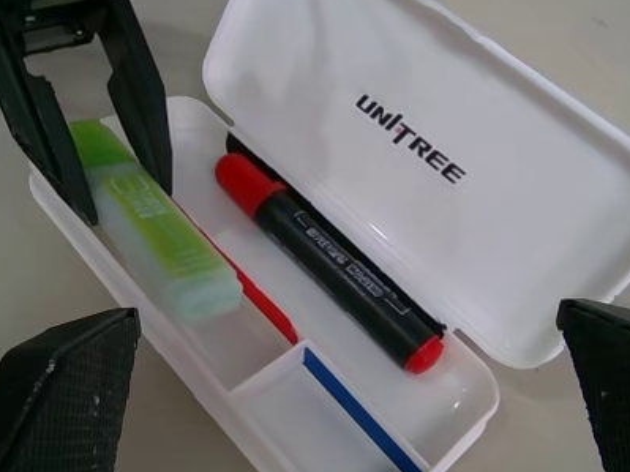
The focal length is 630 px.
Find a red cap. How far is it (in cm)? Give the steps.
Pixel: (250, 187)
Edges: (231, 195), (258, 169)
Size in the image = √((258 - 231)² + (195 - 169)²) = 37 px
True size ≈ 1.7 cm
Distance = focal length · true size / size in the image = 630 · 1.7 / 37 = 28.9 cm
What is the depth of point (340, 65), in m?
0.271
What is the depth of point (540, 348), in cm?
24.8
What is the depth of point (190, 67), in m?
0.361
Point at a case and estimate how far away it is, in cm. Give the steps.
Pixel: (502, 202)
Edges: (181, 376), (501, 48)
Size in the image = √((501 - 181)² + (376 - 48)²) = 458 px
True size ≈ 16.8 cm
Distance = focal length · true size / size in the image = 630 · 16.8 / 458 = 23.1 cm
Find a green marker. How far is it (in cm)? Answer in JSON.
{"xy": [179, 269], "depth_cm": 21.2}
